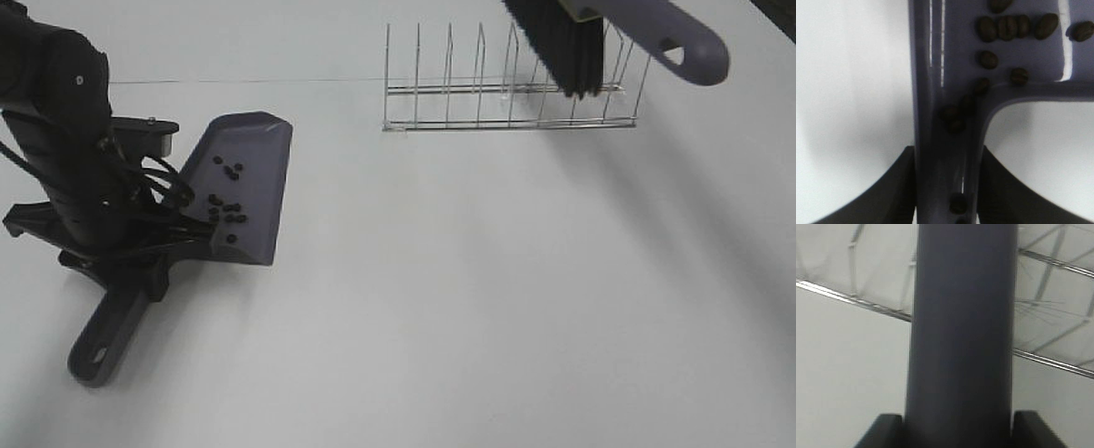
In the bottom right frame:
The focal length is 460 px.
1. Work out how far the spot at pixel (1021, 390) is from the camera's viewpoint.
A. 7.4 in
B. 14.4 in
B
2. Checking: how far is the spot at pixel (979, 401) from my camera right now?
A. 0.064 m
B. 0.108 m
B
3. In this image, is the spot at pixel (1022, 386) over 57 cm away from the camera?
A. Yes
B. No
B
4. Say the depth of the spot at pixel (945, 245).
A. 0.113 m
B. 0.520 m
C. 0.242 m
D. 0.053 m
A
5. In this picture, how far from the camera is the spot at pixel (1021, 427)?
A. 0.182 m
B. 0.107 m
B
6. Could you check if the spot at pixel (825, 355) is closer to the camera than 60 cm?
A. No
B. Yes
B
